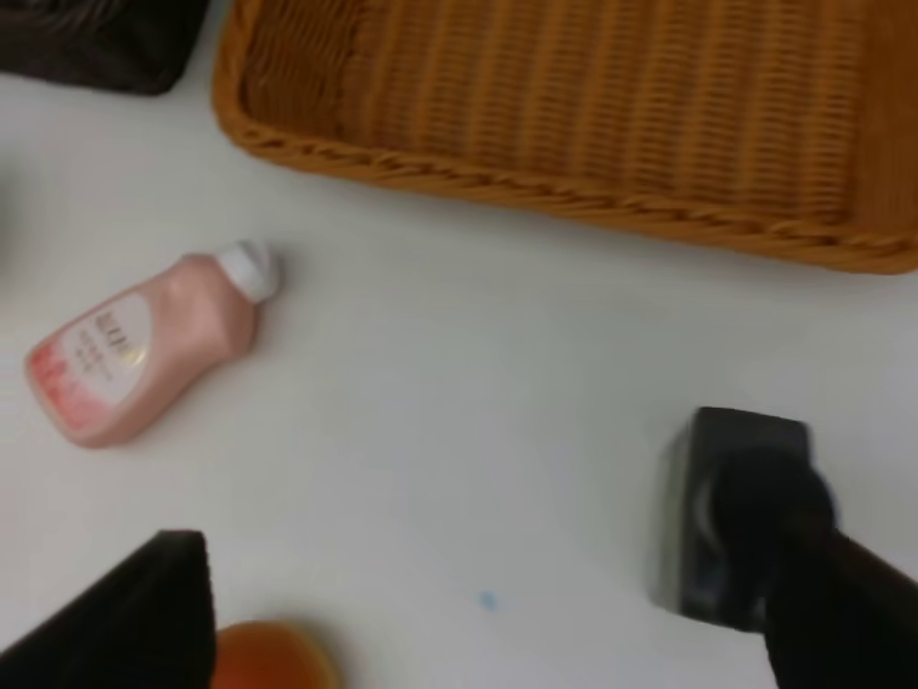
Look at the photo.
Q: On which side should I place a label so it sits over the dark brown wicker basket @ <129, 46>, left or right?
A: Left
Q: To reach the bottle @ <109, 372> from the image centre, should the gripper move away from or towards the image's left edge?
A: Towards
